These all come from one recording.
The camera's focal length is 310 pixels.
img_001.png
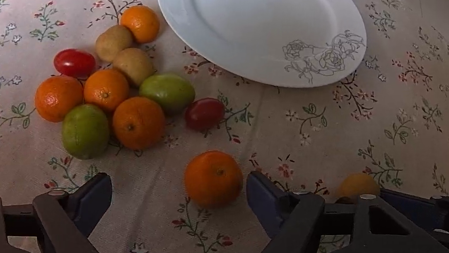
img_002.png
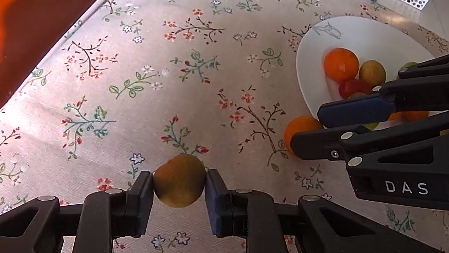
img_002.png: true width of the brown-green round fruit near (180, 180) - 3 cm
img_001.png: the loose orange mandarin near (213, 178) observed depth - 16 cm
